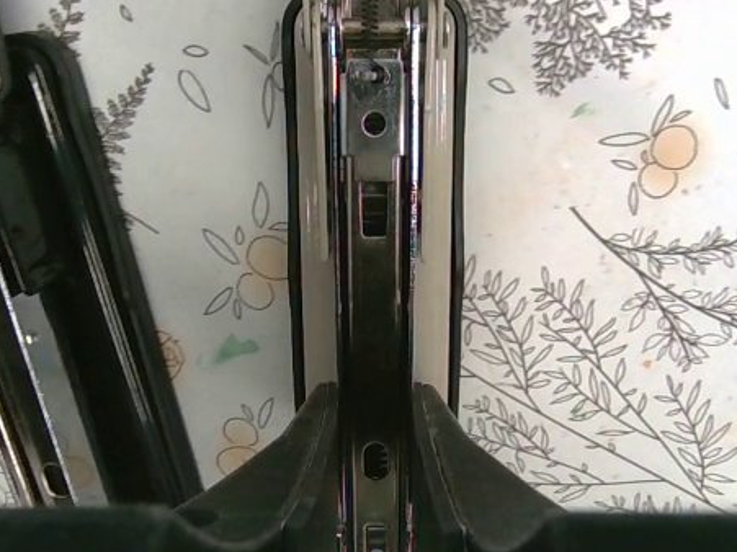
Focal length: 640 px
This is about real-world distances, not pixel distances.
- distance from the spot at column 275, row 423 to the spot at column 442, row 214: 3 in
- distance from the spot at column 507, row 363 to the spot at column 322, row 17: 4 in
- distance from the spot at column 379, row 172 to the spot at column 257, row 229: 2 in
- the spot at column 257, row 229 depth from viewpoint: 6 in
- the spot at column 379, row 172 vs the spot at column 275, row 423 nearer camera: the spot at column 379, row 172
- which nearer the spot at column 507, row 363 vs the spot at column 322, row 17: the spot at column 322, row 17
